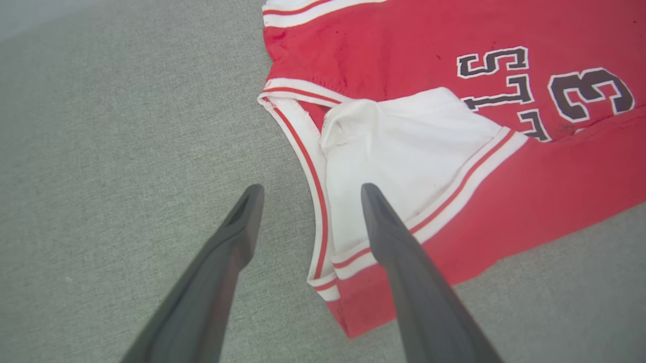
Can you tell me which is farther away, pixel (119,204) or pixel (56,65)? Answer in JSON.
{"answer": "pixel (56,65)"}
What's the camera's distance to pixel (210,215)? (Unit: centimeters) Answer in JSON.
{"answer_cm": 17.1}
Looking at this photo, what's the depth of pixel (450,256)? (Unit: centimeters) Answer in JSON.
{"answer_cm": 16.2}
